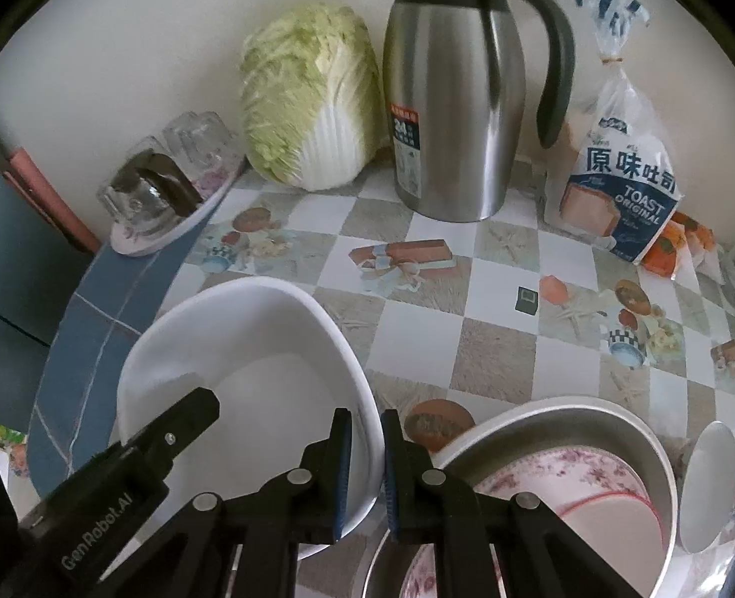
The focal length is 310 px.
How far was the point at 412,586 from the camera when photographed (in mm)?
106

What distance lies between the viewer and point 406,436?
0.673ft

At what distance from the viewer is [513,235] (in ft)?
0.93

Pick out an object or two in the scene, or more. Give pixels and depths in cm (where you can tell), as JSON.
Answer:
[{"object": "desk", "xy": [496, 354], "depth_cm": 22.5}, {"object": "pinkish strip", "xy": [47, 199]}, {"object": "plain cream wall", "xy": [107, 59]}]

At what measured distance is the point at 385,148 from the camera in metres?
0.38

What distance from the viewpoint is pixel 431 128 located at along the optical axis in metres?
0.23

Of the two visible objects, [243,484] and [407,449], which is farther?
[243,484]

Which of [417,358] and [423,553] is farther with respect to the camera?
[417,358]

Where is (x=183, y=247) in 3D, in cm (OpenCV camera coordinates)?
(-23.4, -7.2, 34.0)

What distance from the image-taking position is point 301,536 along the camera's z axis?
0.188ft

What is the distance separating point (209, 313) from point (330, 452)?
0.08 meters

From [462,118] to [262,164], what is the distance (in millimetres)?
193

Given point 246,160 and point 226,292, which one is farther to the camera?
point 246,160

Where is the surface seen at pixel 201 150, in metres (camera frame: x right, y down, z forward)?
(-0.248, -0.236, 0.381)

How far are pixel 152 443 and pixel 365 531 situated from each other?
163 millimetres

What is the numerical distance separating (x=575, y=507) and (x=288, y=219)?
37.6 centimetres

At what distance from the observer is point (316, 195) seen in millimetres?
345

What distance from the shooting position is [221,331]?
0.427 feet
